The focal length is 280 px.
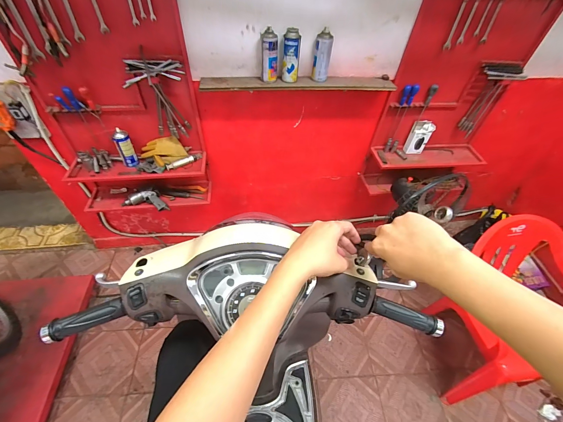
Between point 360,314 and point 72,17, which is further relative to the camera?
point 72,17

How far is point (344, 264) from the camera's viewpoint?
0.409m

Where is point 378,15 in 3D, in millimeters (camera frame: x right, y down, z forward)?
(360, -728, 1027)

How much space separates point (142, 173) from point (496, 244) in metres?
1.548

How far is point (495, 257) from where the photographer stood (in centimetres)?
116.6

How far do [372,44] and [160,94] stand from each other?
2.782ft

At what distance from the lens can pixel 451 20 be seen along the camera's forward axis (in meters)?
1.034

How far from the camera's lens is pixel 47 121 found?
3.645ft

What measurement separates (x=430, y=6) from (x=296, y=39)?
1.651 ft

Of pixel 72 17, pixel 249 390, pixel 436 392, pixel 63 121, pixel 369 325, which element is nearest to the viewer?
pixel 249 390

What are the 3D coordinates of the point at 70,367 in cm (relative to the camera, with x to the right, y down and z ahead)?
(-101.9, 75.7, 133.4)

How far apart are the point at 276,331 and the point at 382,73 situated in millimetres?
1199

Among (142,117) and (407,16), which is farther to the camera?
(142,117)

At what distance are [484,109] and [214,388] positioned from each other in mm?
1606

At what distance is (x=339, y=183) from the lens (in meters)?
1.617

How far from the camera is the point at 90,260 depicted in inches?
68.50

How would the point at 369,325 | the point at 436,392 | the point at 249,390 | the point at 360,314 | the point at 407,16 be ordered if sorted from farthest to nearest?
the point at 369,325
the point at 436,392
the point at 407,16
the point at 360,314
the point at 249,390

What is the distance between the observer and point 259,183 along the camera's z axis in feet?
5.131

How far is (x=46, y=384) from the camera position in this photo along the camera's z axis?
1193 mm

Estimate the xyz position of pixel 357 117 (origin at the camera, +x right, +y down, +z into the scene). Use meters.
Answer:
(0.379, -0.467, 1.371)

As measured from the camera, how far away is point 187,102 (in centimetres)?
114.5

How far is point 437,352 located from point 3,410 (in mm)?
2046
